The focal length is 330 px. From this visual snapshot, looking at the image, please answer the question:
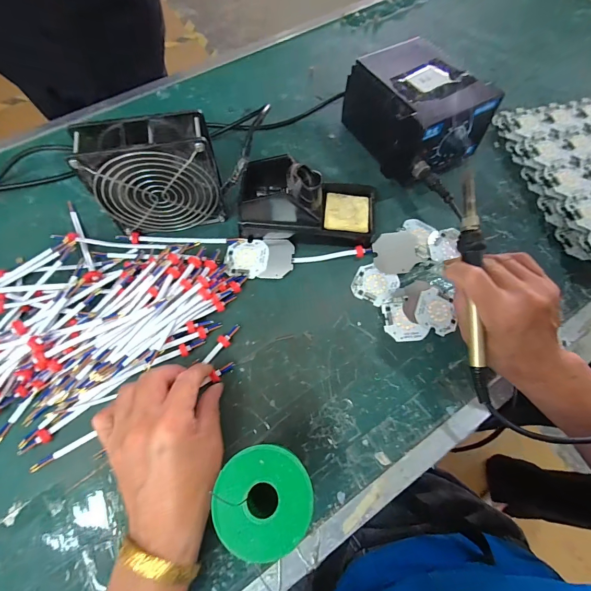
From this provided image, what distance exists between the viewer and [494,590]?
23.0cm

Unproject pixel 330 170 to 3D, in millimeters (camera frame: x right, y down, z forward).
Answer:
(45, -162, 433)

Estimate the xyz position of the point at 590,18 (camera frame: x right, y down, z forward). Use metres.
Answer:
(0.498, -0.467, 0.563)

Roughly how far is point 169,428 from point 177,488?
1.66 inches

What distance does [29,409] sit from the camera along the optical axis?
0.309 metres

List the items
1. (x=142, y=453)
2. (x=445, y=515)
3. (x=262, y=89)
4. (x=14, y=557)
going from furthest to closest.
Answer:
1. (x=262, y=89)
2. (x=445, y=515)
3. (x=14, y=557)
4. (x=142, y=453)

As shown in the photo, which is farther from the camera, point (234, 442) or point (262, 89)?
point (262, 89)

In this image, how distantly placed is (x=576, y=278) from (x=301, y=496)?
1.253ft

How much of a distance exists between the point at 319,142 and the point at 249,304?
0.805ft

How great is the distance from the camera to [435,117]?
34.1 centimetres

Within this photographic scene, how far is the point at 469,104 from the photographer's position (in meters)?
0.347

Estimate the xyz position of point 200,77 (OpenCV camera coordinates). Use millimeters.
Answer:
(-140, -323, 494)

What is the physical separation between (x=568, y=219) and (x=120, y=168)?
1.570 feet

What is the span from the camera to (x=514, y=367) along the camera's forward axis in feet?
0.913

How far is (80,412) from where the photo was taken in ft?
1.026

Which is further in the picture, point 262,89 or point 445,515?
point 262,89

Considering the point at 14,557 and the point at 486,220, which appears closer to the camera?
the point at 14,557

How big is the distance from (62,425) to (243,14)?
2.006m

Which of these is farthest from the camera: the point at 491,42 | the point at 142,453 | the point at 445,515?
the point at 491,42

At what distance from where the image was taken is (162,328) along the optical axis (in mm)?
320

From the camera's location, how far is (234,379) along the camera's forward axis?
32.7cm

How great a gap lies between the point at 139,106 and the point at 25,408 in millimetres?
410

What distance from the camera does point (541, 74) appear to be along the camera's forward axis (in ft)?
1.665
